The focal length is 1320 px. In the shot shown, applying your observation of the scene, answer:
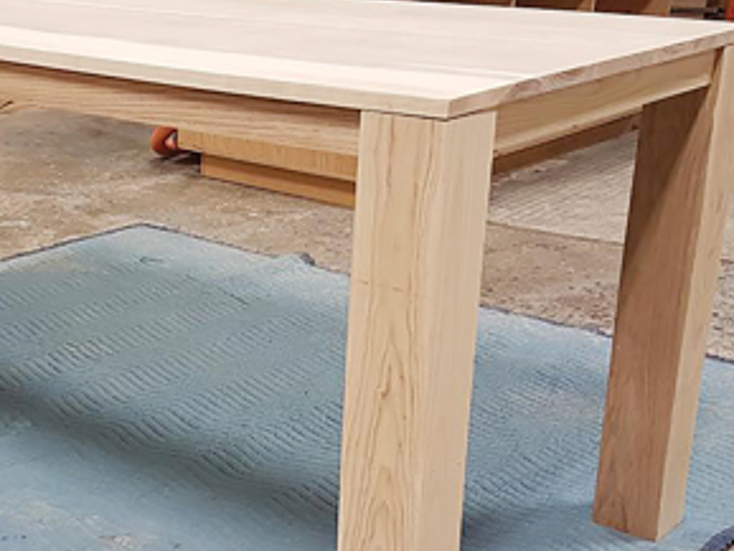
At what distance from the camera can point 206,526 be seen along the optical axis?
1822mm

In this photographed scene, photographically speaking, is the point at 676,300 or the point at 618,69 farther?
the point at 676,300

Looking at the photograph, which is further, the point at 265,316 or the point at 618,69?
the point at 265,316

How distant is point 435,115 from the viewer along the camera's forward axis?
1.18 m

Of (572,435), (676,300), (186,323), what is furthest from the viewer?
(186,323)

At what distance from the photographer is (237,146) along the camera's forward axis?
12.0 feet

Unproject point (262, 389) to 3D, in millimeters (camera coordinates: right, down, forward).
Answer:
(-183, 201, 2316)

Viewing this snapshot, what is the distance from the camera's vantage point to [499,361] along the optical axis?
8.24 feet

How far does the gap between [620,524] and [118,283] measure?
4.39 ft

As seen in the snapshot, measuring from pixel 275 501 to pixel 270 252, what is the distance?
4.20 feet

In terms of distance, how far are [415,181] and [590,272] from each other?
77.3 inches

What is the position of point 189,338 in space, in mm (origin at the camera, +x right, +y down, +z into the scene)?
(-343, 123, 2532)

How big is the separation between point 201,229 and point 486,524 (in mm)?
1585

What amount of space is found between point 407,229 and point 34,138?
3.29 meters

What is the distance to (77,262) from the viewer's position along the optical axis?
9.74 feet

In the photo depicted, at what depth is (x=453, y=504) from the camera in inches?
53.5

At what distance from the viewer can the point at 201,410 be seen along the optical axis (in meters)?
2.21

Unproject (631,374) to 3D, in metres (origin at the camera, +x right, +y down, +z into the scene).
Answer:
(0.35, 0.13, 1.82)

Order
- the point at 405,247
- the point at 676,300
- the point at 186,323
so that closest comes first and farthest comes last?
the point at 405,247
the point at 676,300
the point at 186,323

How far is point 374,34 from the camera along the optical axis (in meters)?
1.57

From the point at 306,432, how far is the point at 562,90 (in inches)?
37.4

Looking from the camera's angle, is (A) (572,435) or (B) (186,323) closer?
(A) (572,435)

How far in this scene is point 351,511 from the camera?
4.45 ft
